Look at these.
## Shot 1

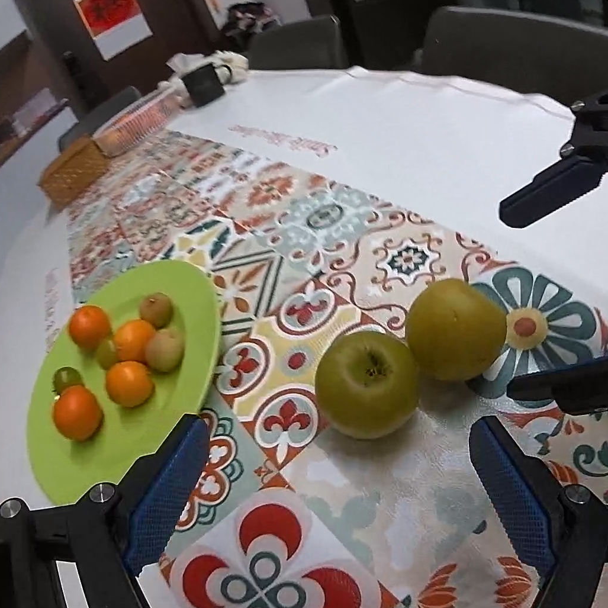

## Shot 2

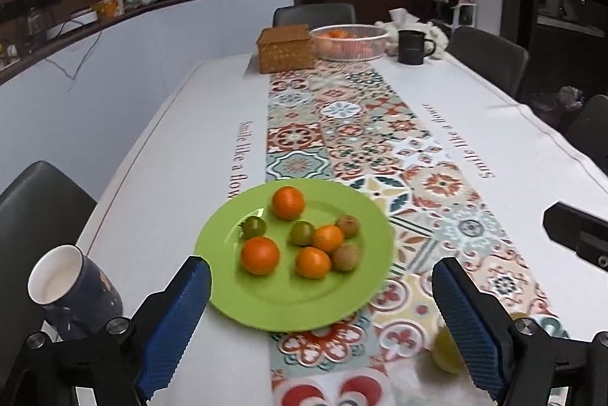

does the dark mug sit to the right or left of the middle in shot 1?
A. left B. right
A
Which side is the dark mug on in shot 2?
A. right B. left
A
